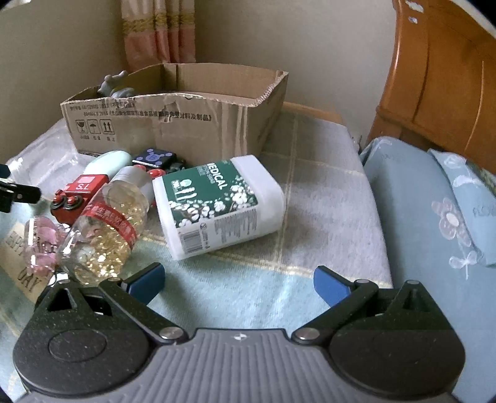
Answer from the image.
For the white medical bottle at column 219, row 205, the width is 8.2 cm.
The real-world distance between the red label at column 99, row 210 and the white medical bottle at column 219, row 205 is approximately 7.9 cm.
The camera is separated from the white medical bottle at column 219, row 205 by 14.3 cm.
